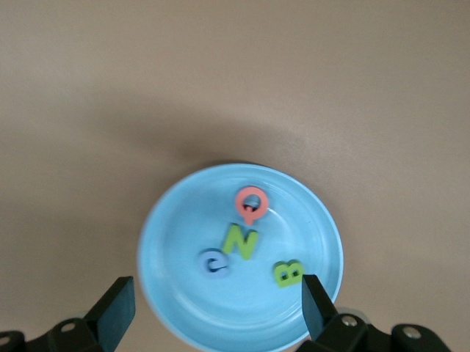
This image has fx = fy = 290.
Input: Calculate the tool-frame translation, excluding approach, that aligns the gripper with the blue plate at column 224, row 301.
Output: left: 0.1 cm / down: 8.6 cm
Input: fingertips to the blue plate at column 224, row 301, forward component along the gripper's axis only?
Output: approx. 12.5 cm
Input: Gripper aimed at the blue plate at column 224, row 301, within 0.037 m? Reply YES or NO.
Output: NO
